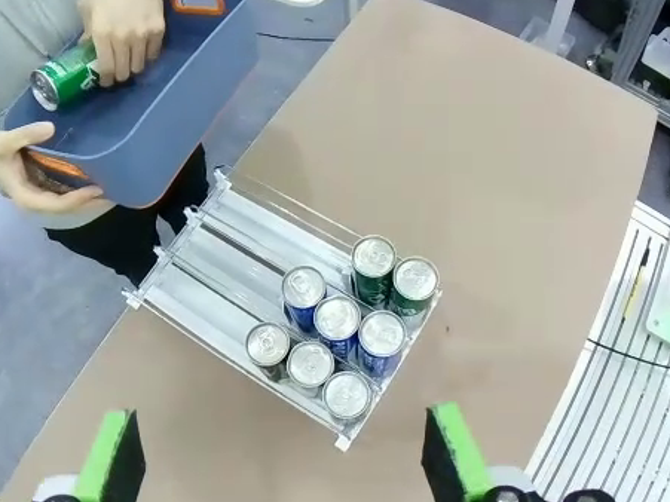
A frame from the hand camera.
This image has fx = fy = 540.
Query: Quick one: depth of the green can near (70, 75), in cm? No need to be exact.
Result: 50 centimetres
Query: Ranking point (36, 37) and point (179, 257) by distance from the camera, which comes out farther?
Result: point (179, 257)
Query: Report the depth value at point (231, 428). [cm] No need to be exact.
Result: 67 centimetres
Query: I want to know how far point (177, 478) is from the camera. [cm] No need to be exact.
Result: 64 centimetres
